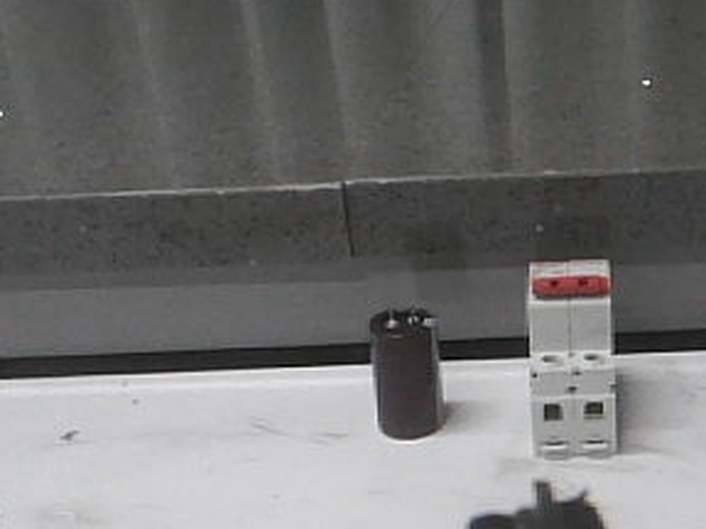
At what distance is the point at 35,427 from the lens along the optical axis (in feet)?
1.941

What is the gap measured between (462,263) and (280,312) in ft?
0.318

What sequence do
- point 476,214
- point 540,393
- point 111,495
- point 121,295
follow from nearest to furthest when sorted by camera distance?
1. point 540,393
2. point 111,495
3. point 476,214
4. point 121,295

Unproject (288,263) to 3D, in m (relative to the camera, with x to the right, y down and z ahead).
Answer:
(-0.031, -0.001, 0.595)

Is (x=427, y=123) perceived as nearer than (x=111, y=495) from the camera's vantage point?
No

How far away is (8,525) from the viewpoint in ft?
1.697

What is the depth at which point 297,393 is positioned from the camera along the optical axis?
59.0cm

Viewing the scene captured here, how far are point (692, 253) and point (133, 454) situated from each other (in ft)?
0.905

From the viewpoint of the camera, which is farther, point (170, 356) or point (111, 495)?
point (170, 356)

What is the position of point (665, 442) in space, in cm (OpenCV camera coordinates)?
(13.3, 7.6, 50.5)

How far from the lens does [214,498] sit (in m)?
0.514

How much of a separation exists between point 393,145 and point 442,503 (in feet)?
0.695

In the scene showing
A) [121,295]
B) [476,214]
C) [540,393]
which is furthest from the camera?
[121,295]

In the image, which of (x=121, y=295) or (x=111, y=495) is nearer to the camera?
(x=111, y=495)

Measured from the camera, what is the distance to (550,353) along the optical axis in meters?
0.500

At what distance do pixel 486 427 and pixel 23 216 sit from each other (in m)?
0.243

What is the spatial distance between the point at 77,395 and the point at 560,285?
0.840 ft

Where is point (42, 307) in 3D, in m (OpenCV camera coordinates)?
(-0.153, 0.022, 0.635)

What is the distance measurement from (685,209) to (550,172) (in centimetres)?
6.5

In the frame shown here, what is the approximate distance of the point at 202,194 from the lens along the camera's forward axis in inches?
23.00

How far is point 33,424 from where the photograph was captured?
0.595m

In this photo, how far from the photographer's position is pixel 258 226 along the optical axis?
58.5cm

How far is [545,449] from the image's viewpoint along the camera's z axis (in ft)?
1.652
